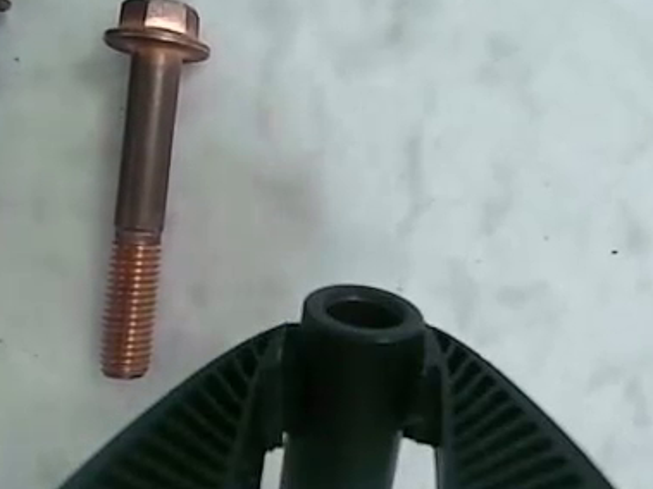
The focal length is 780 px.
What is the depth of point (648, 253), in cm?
16.0
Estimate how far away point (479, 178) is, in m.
0.16
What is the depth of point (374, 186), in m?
0.16
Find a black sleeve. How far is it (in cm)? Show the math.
Location: (348, 405)
Edge pixels: (285, 394), (405, 425)
Size in the image = √((405 − 285)² + (425 − 394)²) = 124 px
Actual size ≈ 2.0 cm
Distance = focal length × actual size / size in the image = 780 × 2.0 / 124 = 12.6 cm
